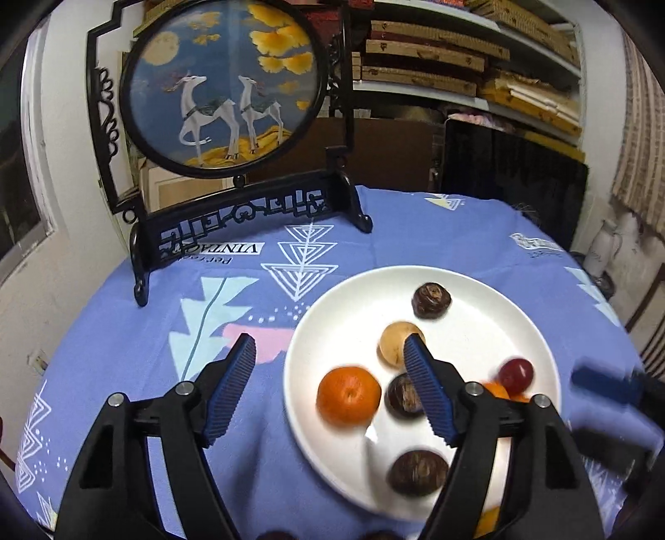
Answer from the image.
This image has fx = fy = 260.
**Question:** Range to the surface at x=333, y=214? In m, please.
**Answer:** Roughly 0.484 m

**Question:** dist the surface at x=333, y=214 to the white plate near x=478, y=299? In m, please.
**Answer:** Roughly 0.314 m

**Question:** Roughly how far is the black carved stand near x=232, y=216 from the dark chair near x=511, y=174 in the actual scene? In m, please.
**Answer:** Roughly 1.162 m

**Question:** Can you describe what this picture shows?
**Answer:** A robot's black gripper fingers reach over a white plate of round fruit-like items on a blue patterned tablecloth, with a decorative deer screen and shelves behind.

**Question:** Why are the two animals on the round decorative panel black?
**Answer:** They aren't black; the two deer-like animals on the panel are white.

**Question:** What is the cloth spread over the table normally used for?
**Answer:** It is normally used to cover and protect a table and make it look nicer.

